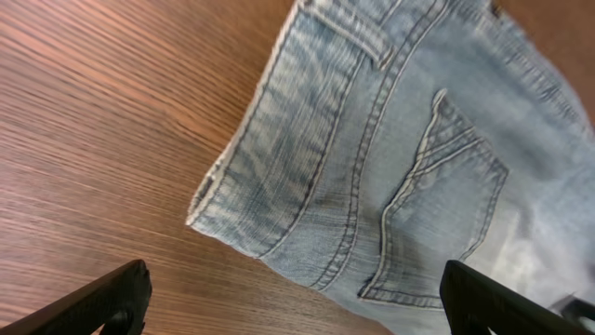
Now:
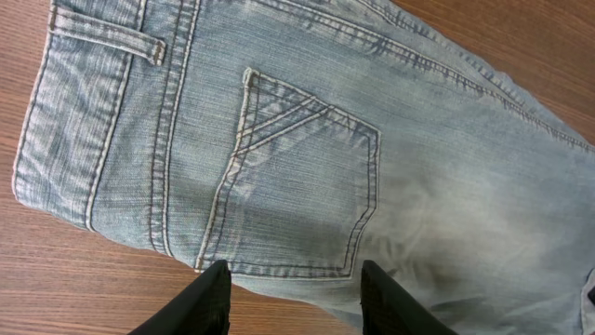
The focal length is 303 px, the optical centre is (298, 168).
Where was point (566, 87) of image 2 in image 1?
out of view
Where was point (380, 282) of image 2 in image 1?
on the gripper
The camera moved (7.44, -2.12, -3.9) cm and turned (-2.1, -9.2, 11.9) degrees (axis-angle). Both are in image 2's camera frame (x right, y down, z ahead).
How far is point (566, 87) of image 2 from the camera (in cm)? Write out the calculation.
Same point in image 1: out of view, so can't triangulate
Depth ≈ 26.5 cm
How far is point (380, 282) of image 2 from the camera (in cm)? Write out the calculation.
Same point in image 1: it moves with the camera, so can't triangulate
Depth ≈ 7.6 cm
